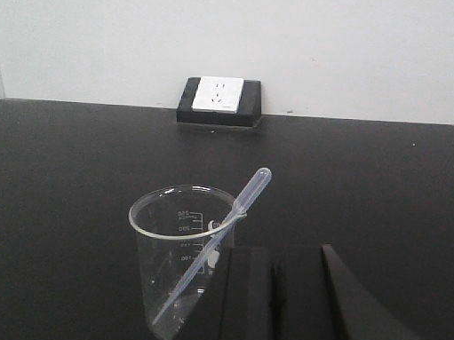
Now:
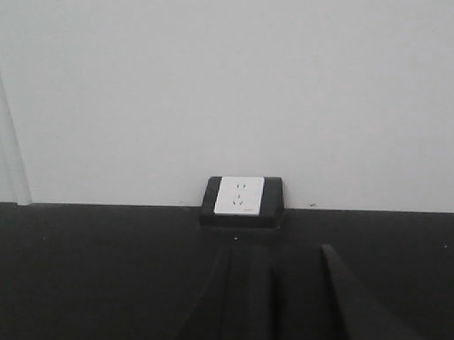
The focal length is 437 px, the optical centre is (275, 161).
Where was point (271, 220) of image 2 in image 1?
[248, 118]
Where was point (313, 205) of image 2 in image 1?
[290, 112]
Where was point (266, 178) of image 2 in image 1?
[246, 80]
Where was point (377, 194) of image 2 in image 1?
[352, 102]
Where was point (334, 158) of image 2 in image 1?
[314, 63]
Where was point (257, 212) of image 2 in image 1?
[235, 109]
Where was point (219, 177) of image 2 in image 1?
[198, 78]
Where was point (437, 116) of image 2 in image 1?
[416, 23]
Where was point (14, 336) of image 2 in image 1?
out of view
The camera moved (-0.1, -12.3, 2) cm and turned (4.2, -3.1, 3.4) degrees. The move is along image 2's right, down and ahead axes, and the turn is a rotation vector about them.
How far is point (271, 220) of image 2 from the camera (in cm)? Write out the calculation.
Same point in image 1: (248, 118)
Lens distortion: small
Corrected for the turn = (248, 118) rotated by (-4.2, 3.1, -3.4) degrees = (270, 151)
Parallax in y = 151 - 220 = -69 px
Pixels from centre = 151 - 161 = -10 px
Depth = (focal length · move down - pixels from centre · move ahead) / parallax = (437 · (-12.3) - (-10) · 2) / (-69) = (-5375.1 - (-20)) / (-69) = -5355.1 / (-69) = 77.6 cm
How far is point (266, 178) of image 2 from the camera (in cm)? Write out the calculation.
Same point in image 1: (246, 80)
Lens distortion: small
Corrected for the turn = (246, 80) rotated by (-4.2, 3.1, -3.4) degrees = (266, 114)
Parallax in y = 114 - 178 = -64 px
Pixels from centre = 114 - 161 = -47 px
Depth = (focal length · move down - pixels from centre · move ahead) / parallax = (437 · (-12.3) - (-47) · 2) / (-64) = (-5375.1 - (-94)) / (-64) = -5281.1 / (-64) = 82.5 cm
